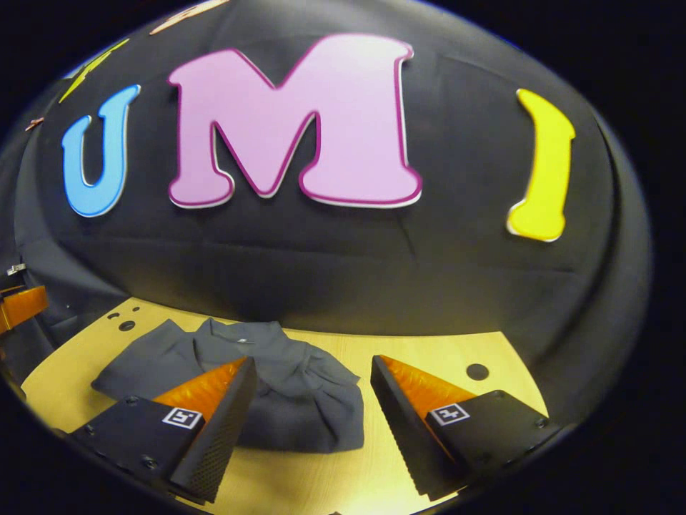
Estimate how far the point at (327, 224) lies from the point at (330, 365) in the physical scene. (Unit: centimeters)
Answer: 28.1 cm.
The point at (180, 155) and the point at (254, 292): which one is nearer to the camera?
Answer: The point at (180, 155).
Of the point at (397, 262) and the point at (447, 355), which sits deeper in the scene?
Answer: The point at (447, 355).
Is the point at (330, 365) nearer the camera than the point at (327, 224) is? True or false?
Answer: False.
How far does the camera sit from the point at (449, 294)? (Unit: centimeters)
Answer: 39.6 cm.
How long would a straight line from the point at (447, 355) to the point at (449, 294) be? (Unit: centimeters)
Answer: 16.0 cm.
